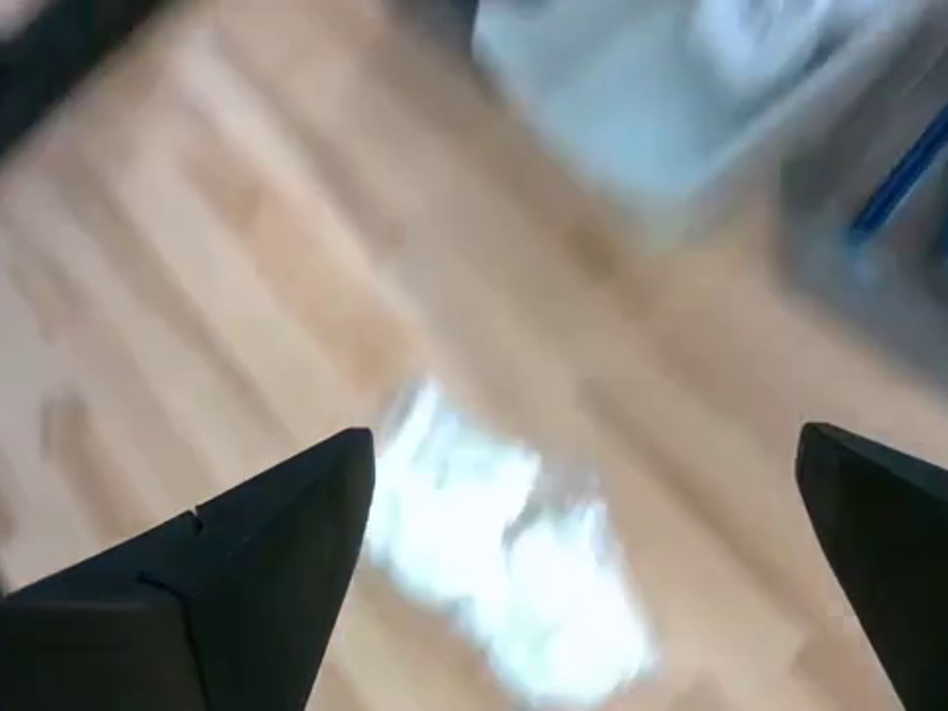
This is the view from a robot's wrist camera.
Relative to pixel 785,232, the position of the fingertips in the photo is lower.
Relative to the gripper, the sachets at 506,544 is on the left.
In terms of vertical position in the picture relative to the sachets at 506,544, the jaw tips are further up.
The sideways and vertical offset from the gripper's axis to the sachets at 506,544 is 1.0 inches left and 5.0 inches down.
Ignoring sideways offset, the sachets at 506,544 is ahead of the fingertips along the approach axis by 5.8 inches.
